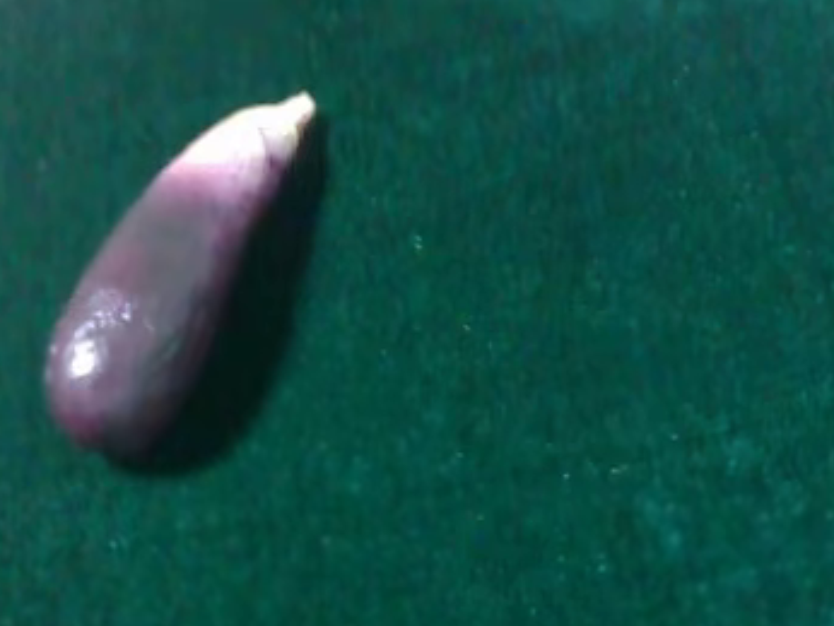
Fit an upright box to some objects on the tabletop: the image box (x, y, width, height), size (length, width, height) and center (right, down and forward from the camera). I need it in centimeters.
purple eggplant: [46, 94, 270, 366], [16.8, 3.8, 4.3], [-7.3, -2.0, 51.8] cm

